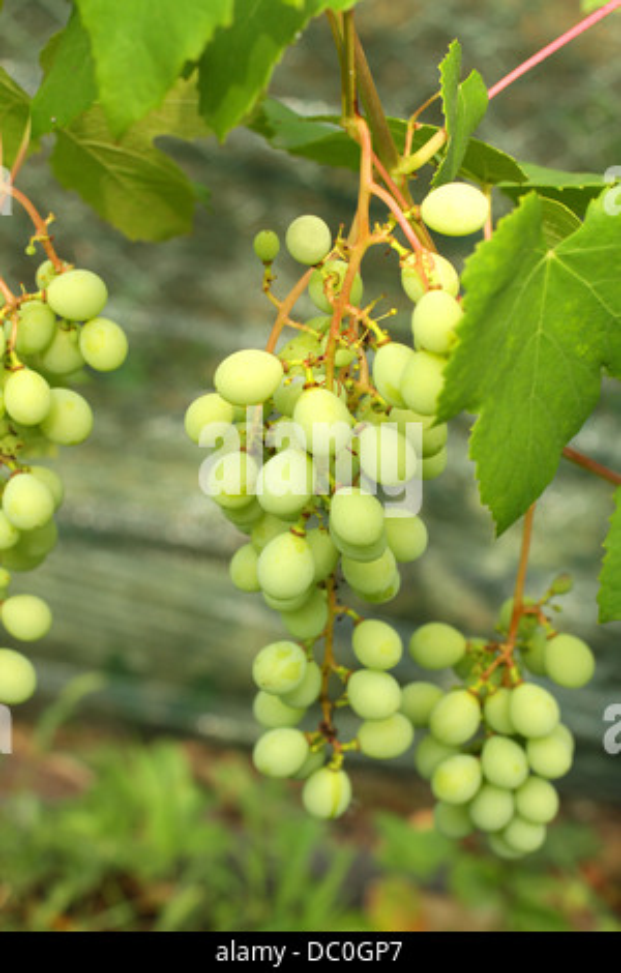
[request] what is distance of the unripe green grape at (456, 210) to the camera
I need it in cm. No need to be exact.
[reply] Approximately 41 cm.
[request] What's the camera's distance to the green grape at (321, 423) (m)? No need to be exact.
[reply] Approximately 0.41 m.
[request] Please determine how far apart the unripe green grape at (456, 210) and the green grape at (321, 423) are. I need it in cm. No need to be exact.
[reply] ~6 cm
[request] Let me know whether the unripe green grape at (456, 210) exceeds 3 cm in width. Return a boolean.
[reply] False
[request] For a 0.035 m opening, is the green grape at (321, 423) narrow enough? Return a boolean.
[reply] True
